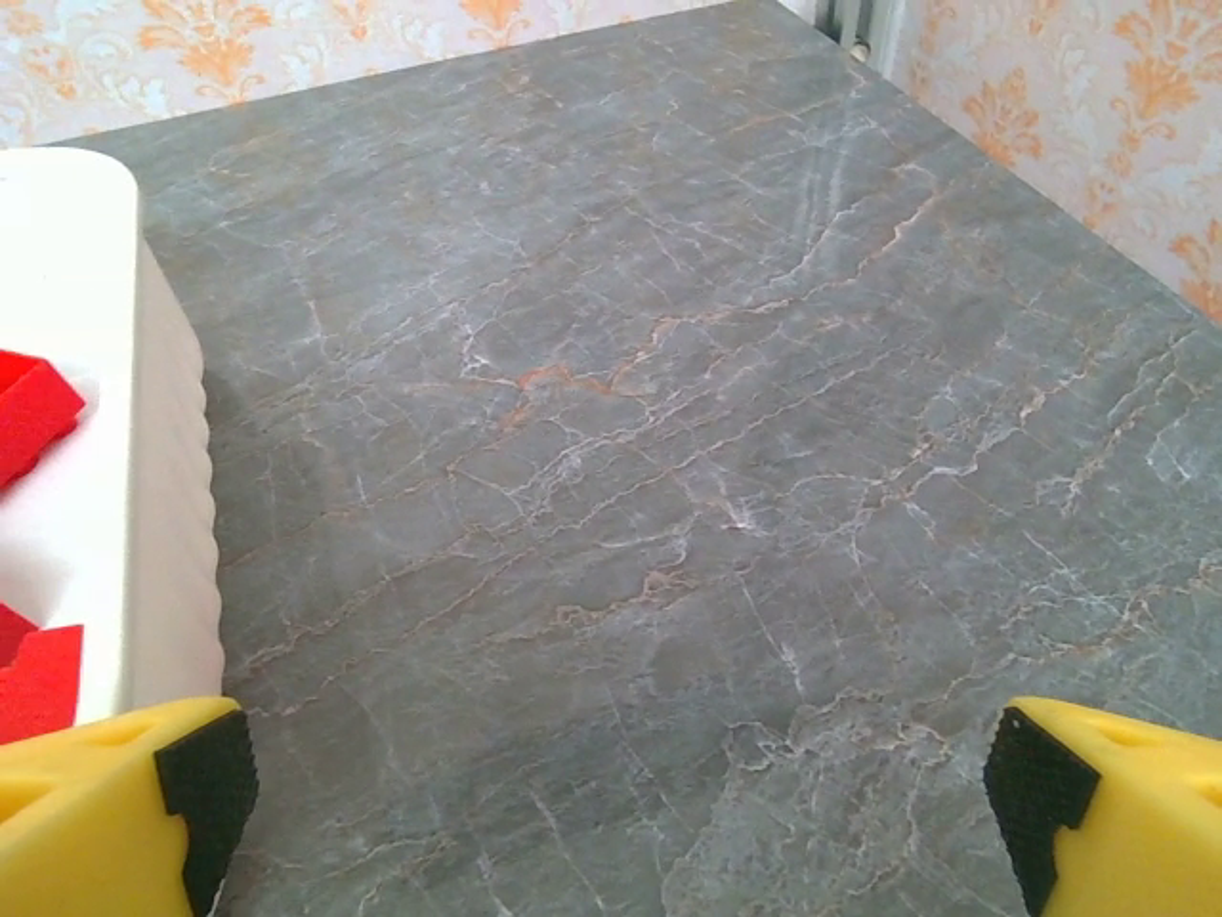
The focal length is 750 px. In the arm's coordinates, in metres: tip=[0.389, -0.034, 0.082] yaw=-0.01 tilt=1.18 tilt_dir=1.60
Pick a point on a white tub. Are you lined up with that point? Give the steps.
White tub: at (163, 497)
Spot straight below the gripper: (654, 864)
Error right in the image ≈ -0.099 m
Error up in the image ≈ 0.060 m
Image right, in the arm's axes = (cos(yaw), sin(yaw)) = (cos(-0.01), sin(-0.01)) = (1.000, -0.010)
Image up, in the arm's axes = (-sin(yaw), cos(yaw)) = (0.010, 1.000)
Move = error right * image right + error up * image up = -0.099 * (1.000, -0.010) + 0.060 * (0.010, 1.000) = (-0.098, 0.061) m
New position = tip + move = (0.389, -0.034) + (-0.098, 0.061) = (0.291, 0.027) m
Distance to move = sqrt((-0.098)^2 + 0.061^2) = 0.115 m
Lined up (within 0.02 m)? 0.115 >= 0.02, so no
